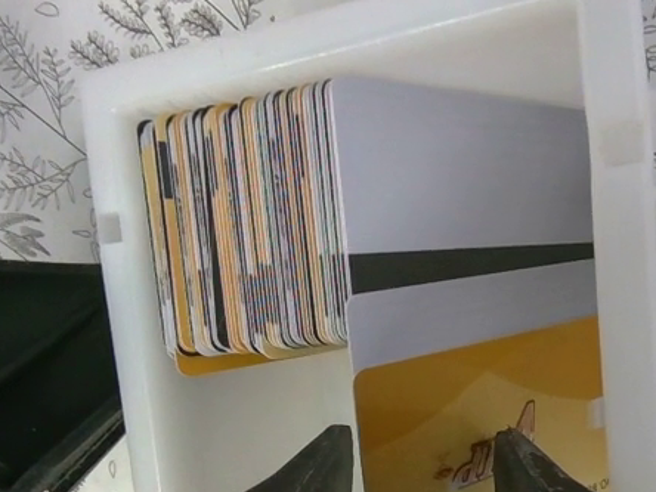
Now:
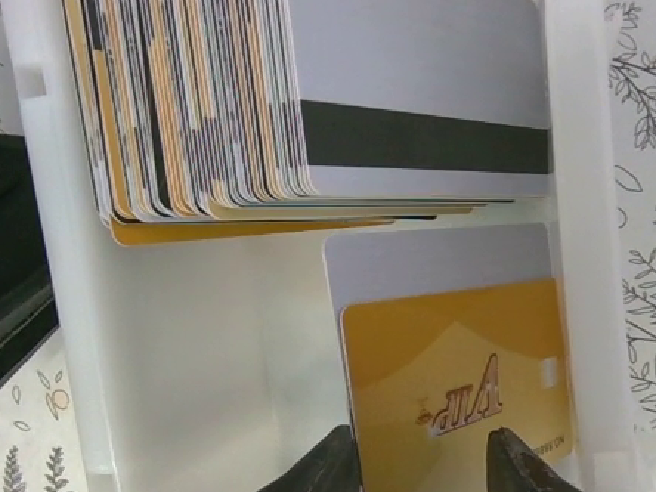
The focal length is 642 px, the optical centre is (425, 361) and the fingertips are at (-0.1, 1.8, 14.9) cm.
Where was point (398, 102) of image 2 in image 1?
[449, 241]
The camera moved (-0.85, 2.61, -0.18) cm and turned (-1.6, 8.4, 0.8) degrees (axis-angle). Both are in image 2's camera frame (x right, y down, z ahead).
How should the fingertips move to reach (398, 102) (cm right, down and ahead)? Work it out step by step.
Match in image 1: (449, 241)
Lens distortion: small
With the camera's turn undone = (449, 241) rotated by (1.6, -8.4, -0.8) degrees = (353, 222)
Disparity in y = 222 - 102 = 120 px
Pixels from centre = 222 - 361 = -139 px
Depth = (focal length * move down - pixels from centre * move ahead) / disparity = (642 * 2.61 - (-139) * (-0.18)) / 120 = (1675.62 - 25.02) / 120 = 1650.6 / 120 = 13.8 cm
Right of the camera = (x - centre x) * depth / focal length = (398 - 425) * 13.8 / 642 = -0.6 cm
Down from the camera = (y - centre y) * depth / focal length = (102 - 361) * 13.8 / 642 = -5.6 cm
From the fingertips = (right, down, depth) - fingertips = (-0.6, -5.6, 13.8) - (-0.1, 1.8, 14.9) = (-0.5, -7.4, -1.1) cm
Would the fingertips close on that exact spot? no
